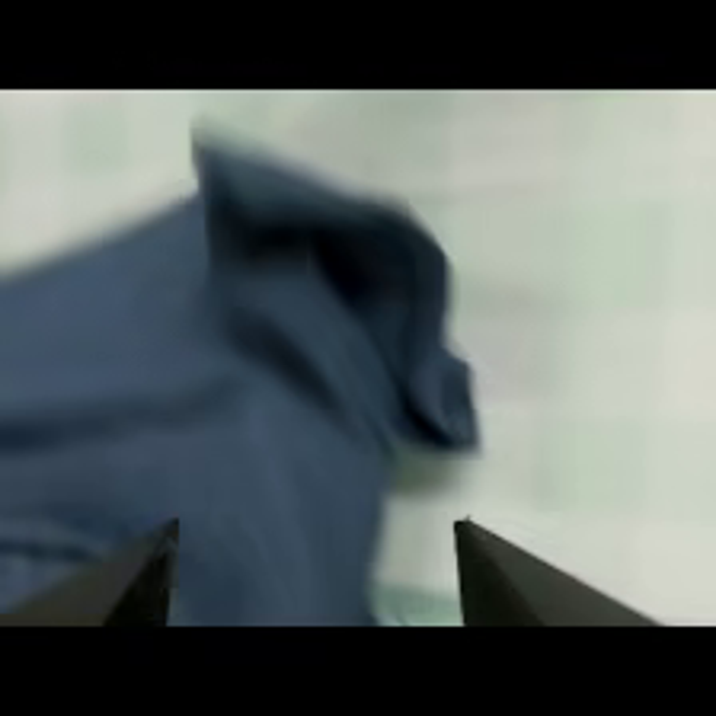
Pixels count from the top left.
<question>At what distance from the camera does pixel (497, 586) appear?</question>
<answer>6.5 inches.</answer>
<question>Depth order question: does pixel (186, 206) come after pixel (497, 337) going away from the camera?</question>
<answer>Yes.</answer>
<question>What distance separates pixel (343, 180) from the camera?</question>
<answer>12.0 inches.</answer>
